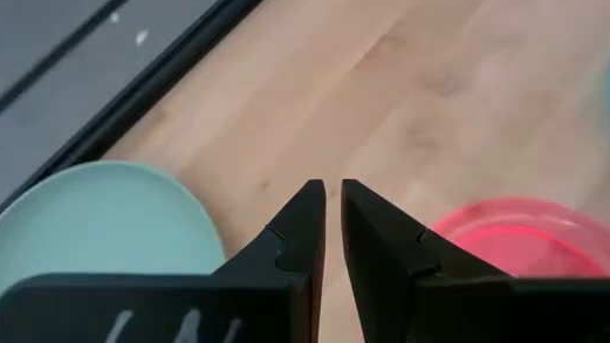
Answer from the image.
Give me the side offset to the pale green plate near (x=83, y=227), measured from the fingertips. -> 170 mm left.
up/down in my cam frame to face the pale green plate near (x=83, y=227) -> Down.
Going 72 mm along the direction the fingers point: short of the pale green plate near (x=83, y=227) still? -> Yes.
